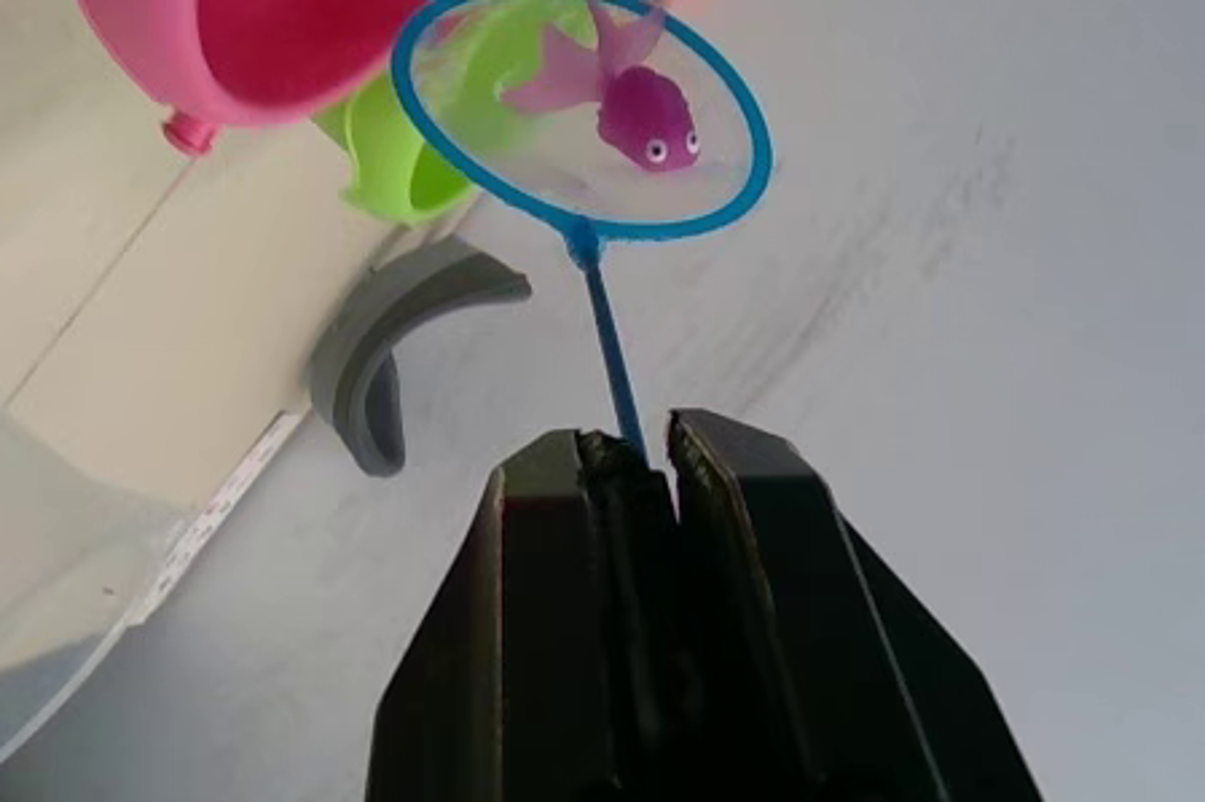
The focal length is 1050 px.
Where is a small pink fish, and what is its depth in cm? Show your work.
Location: (645, 113)
Endpoints: (542, 37), (687, 106)
Size in pixels = √((687 − 542)² + (106 − 37)²) = 161 px
True size ≈ 3.5 cm
Depth = focal length × true size ÷ size in pixels = 1050 × 3.5 ÷ 161 = 22.8 cm
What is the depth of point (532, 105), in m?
0.218
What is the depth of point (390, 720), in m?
0.065
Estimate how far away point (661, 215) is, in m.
0.202
